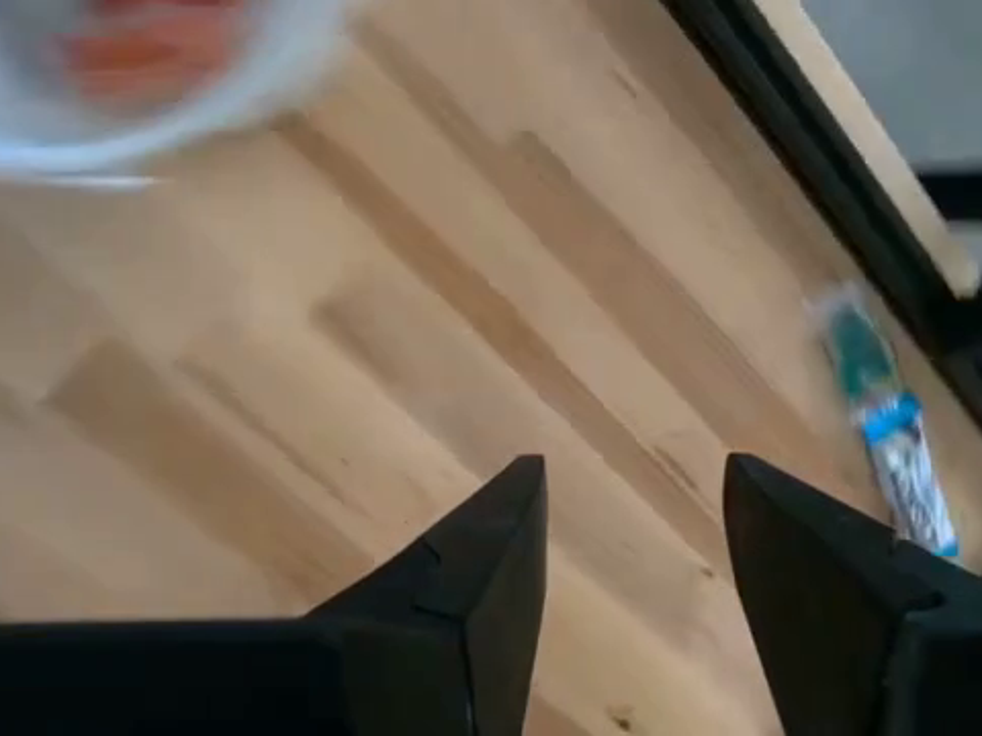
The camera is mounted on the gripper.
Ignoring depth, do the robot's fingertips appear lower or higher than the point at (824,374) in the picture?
Lower
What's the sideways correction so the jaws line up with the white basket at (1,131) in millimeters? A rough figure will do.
Left: 131 millimetres
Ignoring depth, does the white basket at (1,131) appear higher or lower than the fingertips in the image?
Higher
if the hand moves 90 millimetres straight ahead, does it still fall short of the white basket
No
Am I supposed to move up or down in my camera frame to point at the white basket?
Up
